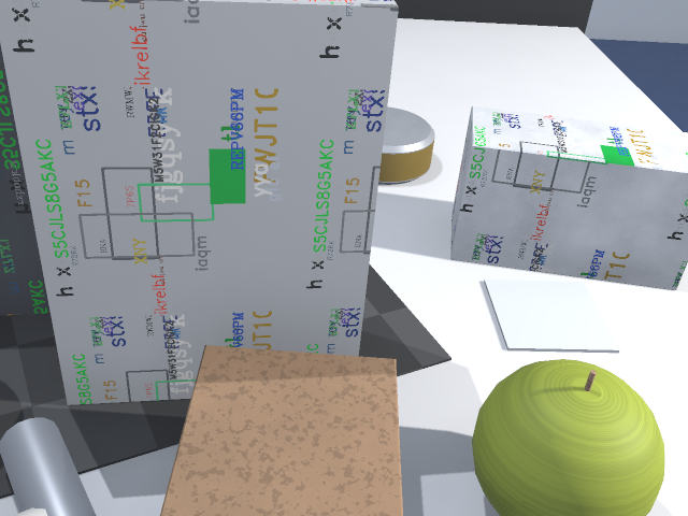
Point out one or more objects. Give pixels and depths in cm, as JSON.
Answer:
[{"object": "tile", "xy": [548, 316], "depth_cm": 48.8}, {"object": "box", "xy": [573, 198], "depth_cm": 49.7}]

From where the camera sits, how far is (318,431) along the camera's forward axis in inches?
12.72

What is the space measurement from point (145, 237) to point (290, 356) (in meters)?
0.09

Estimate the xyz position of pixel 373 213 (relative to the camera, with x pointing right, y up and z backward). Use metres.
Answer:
(0.014, 0.021, -0.355)

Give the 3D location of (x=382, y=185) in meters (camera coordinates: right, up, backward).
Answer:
(0.031, 0.059, -0.619)

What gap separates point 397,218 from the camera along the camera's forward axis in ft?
1.90

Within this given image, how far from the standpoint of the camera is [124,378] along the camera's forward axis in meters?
0.39

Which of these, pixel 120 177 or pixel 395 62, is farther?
pixel 395 62

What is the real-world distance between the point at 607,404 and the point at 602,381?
15 millimetres

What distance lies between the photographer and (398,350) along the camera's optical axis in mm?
451

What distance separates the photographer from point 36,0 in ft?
0.92

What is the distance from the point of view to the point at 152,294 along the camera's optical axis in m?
0.36

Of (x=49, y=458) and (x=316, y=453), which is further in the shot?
(x=49, y=458)

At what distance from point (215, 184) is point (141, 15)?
0.256 ft

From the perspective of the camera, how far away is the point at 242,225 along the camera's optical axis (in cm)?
34.8

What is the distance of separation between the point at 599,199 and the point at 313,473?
0.29m

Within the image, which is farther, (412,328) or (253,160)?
(412,328)

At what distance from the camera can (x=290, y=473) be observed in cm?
30.4
